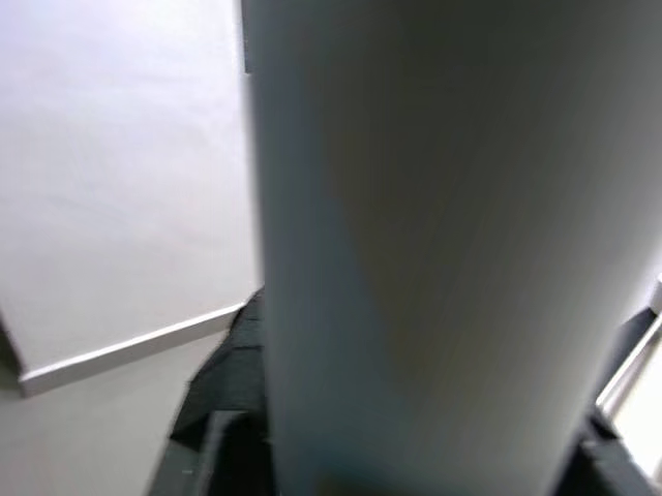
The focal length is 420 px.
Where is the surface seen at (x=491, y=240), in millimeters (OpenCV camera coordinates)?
(24, 0, 61)

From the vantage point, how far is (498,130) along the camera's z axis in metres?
0.06

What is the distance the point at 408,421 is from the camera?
0.244 feet

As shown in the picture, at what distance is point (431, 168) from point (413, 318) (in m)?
0.02

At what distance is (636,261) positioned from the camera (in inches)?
2.57

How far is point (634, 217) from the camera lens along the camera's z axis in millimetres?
59

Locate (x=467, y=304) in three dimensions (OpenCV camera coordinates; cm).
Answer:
(2.1, 1.0, 6.3)

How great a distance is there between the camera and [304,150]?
63 millimetres

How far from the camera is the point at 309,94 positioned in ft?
0.20

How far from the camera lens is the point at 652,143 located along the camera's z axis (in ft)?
0.21

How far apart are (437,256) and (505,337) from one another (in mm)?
16

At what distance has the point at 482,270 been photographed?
0.201 ft

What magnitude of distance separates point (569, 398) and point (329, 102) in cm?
6.4

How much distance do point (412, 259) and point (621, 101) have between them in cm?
3.6

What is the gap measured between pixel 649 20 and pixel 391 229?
57 mm

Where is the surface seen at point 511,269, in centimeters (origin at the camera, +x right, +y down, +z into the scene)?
(2.7, 0.4, 6.1)

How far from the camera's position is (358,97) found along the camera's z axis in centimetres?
6.1
